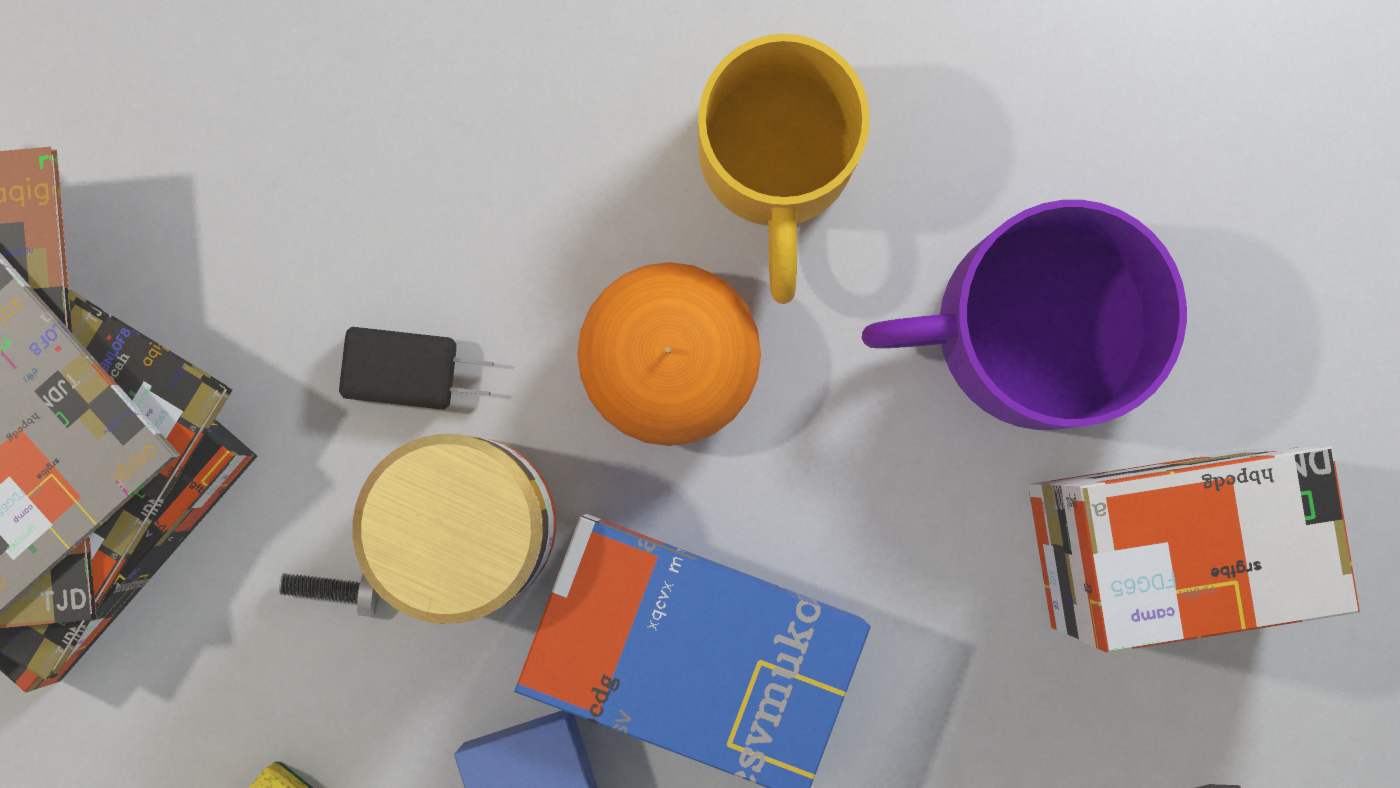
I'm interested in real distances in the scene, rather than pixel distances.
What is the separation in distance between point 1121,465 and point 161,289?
421 millimetres

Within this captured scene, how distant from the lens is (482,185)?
1.13 metres

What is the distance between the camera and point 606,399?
3.514 feet

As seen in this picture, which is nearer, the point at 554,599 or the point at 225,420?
the point at 554,599

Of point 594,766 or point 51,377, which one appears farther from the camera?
point 594,766

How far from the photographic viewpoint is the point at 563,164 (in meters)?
1.13

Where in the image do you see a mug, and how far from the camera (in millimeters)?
[781,138], 1126 millimeters

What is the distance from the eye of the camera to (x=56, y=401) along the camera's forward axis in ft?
3.37

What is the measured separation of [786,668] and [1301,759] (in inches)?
9.37

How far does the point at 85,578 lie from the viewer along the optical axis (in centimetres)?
103.6

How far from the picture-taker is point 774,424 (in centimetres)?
112.7

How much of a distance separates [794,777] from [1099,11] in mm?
356

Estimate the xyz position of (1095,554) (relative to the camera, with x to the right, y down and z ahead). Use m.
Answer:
(0.147, 0.060, 0.970)

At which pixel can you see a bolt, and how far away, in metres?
(332, 591), 1.110 metres

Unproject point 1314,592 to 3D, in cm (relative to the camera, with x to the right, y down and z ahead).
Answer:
(22.8, 7.4, 97.0)

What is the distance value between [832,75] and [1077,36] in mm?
126

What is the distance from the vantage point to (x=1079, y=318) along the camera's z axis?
1.12 metres

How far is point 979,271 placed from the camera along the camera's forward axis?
1124 millimetres
